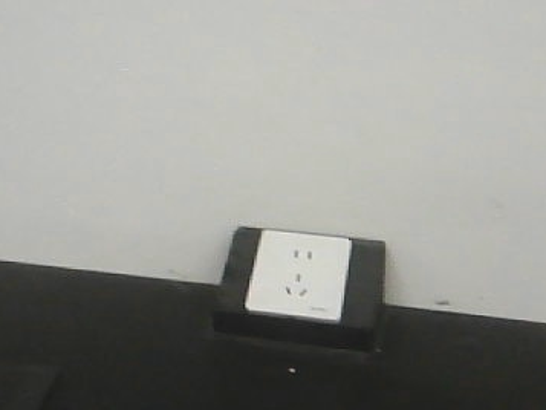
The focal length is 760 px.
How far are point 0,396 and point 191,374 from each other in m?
0.535

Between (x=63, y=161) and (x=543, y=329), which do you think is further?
(x=63, y=161)

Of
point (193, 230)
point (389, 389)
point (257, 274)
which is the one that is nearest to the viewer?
point (389, 389)

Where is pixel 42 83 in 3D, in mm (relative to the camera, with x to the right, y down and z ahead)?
(-220, -116, 743)

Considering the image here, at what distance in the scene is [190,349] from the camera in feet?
2.159

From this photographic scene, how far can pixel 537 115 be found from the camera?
2.111 feet

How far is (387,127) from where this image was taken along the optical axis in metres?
0.677

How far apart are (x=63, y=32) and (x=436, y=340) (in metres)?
0.445

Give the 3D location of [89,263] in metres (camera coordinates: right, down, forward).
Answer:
(-0.190, 0.062, 0.799)

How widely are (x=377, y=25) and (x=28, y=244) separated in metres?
0.427

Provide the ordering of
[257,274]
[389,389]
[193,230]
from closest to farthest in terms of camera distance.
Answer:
[389,389], [257,274], [193,230]

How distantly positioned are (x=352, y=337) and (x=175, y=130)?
25.7 cm

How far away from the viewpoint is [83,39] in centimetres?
71.7

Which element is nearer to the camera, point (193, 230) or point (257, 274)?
point (257, 274)

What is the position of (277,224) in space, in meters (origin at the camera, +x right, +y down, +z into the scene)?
(0.005, 0.019, 0.734)

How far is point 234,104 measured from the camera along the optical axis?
0.704 m

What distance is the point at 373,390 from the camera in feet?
1.980

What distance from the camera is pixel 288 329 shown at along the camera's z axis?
2.183ft

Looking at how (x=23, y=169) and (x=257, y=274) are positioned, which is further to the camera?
(x=23, y=169)

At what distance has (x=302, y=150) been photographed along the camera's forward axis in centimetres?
70.3

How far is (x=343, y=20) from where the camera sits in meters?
0.656

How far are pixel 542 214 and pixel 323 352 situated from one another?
0.761ft

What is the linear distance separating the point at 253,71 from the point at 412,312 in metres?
0.273
